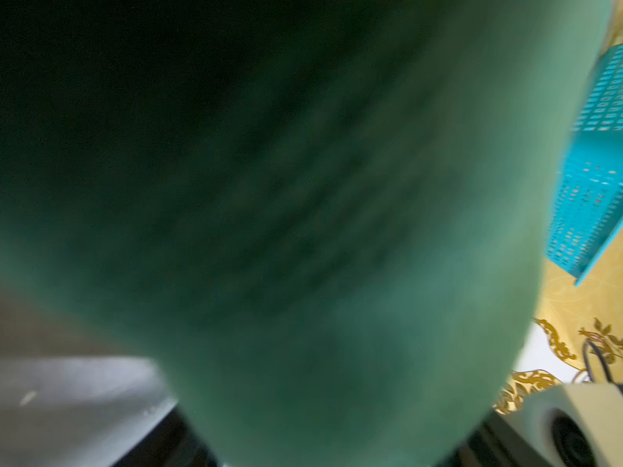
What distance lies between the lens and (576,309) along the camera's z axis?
0.585m

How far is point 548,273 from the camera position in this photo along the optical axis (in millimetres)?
637

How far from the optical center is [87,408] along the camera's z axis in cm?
7.4

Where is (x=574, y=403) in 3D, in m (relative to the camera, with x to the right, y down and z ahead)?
(0.109, 0.066, 0.102)

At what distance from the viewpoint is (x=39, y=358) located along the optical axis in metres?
0.063

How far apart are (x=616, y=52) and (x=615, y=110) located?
4.91 inches

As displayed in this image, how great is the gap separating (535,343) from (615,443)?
0.715 metres

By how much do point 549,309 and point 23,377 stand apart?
0.870 meters

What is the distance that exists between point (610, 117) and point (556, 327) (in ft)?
1.636

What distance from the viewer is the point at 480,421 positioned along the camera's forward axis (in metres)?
0.068

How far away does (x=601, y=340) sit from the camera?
1.797 feet

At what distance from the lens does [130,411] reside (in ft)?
0.269

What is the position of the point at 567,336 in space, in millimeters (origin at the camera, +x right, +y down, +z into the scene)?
(604, 228, 584)

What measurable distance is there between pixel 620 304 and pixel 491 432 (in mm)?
808

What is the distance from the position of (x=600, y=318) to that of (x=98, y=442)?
870 millimetres

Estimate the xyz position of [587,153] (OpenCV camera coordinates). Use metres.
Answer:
(0.354, -0.096, 0.312)

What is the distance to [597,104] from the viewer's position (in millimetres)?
334

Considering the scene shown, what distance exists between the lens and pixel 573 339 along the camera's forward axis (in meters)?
0.576
